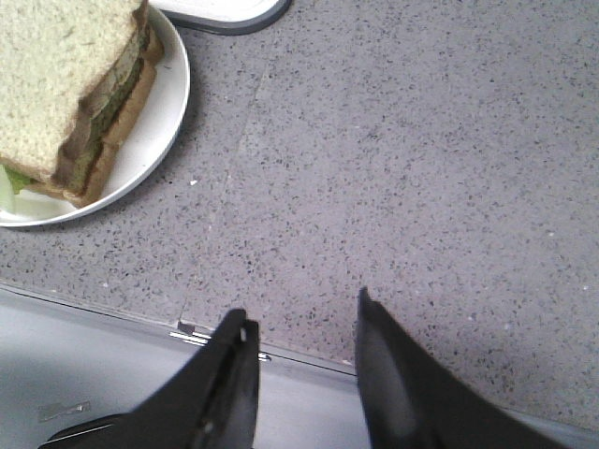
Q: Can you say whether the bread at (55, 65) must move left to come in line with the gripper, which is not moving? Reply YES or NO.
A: NO
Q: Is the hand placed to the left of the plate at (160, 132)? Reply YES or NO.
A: NO
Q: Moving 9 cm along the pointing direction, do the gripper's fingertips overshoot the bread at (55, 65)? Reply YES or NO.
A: NO
